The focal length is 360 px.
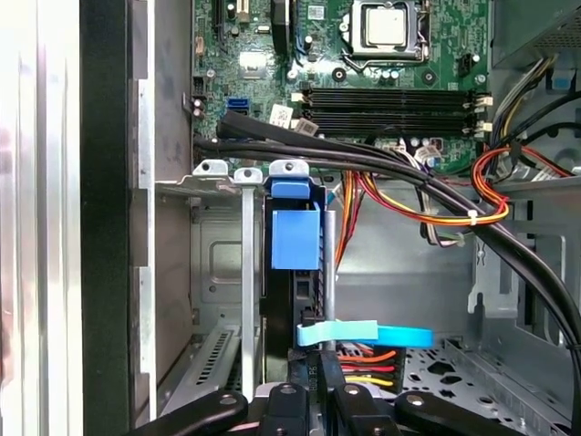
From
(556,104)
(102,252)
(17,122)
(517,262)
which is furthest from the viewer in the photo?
(17,122)

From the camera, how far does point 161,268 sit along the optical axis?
0.738ft

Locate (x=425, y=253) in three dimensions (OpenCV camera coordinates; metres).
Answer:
(0.119, 0.031, 0.317)

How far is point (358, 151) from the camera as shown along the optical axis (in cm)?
23.4

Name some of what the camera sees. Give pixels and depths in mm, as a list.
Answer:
- disk (295, 238): 157 mm

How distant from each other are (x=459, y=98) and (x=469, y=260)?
13.9 centimetres

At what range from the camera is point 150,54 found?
0.147 meters

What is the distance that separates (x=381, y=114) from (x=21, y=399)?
0.397 metres

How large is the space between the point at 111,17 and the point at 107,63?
0.018 meters

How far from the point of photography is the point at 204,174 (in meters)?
0.156

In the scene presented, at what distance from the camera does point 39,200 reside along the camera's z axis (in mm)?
311

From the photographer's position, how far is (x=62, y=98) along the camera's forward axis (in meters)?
0.311

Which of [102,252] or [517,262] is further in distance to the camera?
[517,262]

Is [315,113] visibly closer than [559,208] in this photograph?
No

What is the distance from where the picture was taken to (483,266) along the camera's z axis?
0.259 m

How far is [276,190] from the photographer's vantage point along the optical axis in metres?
0.155

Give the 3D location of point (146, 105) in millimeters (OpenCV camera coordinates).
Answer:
(-59, -46, 146)

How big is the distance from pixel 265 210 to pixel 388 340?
8.1cm
